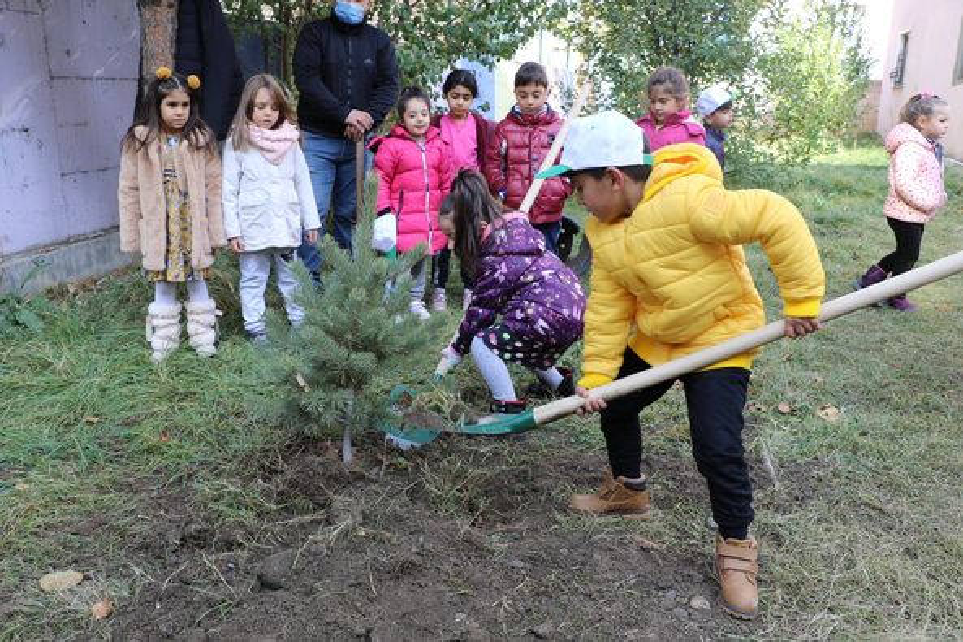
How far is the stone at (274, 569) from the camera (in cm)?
262.1
